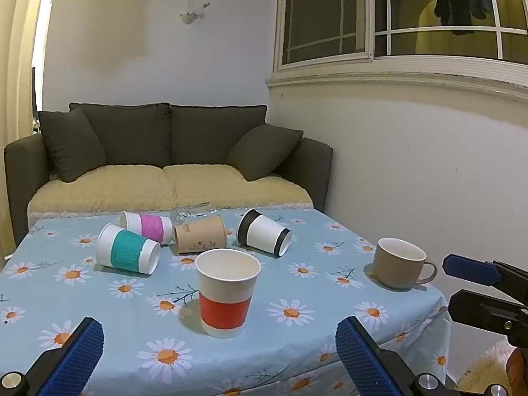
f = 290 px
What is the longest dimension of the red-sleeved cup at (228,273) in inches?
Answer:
Looks like 4.2 inches.
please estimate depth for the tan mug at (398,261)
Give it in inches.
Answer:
16.8 inches, roughly.
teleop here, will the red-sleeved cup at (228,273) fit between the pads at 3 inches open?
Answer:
Yes.
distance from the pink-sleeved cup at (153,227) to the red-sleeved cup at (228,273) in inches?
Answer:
Estimated: 9.8 inches.
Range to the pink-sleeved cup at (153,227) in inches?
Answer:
It's 20.6 inches away.
